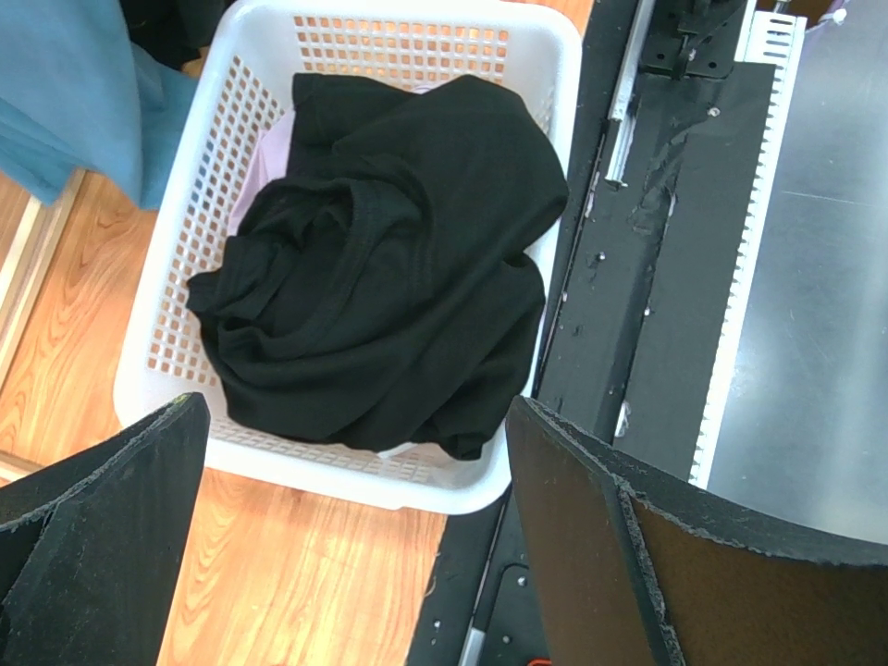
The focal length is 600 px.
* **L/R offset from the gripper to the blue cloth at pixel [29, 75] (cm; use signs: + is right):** -23.6
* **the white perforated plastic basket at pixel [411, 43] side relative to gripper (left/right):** right
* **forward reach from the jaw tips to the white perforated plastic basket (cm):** 38.3
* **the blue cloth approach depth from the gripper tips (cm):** 33.0
